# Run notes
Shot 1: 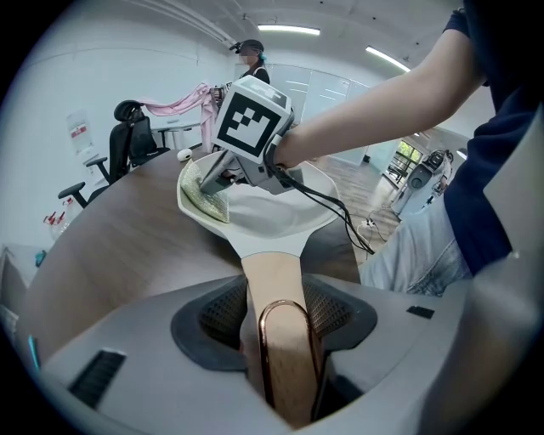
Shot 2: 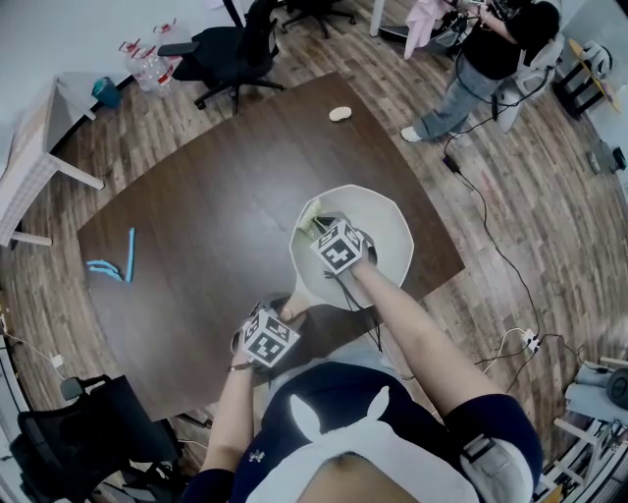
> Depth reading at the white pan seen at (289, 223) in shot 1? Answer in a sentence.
The z-distance from the camera to the white pan seen at (289, 223) in shot 1 is 270mm.
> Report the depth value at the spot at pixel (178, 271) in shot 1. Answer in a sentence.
From the lens, the spot at pixel (178, 271) in shot 1 is about 167mm away.
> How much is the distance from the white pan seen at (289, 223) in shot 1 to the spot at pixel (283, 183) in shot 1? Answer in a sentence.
In the real scene, the white pan seen at (289, 223) in shot 1 and the spot at pixel (283, 183) in shot 1 are separated by 100mm, point to point.
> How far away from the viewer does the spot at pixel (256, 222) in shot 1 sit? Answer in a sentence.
The camera is separated from the spot at pixel (256, 222) in shot 1 by 264mm.
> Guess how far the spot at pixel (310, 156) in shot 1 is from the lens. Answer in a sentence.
The z-distance from the camera to the spot at pixel (310, 156) in shot 1 is 177mm.
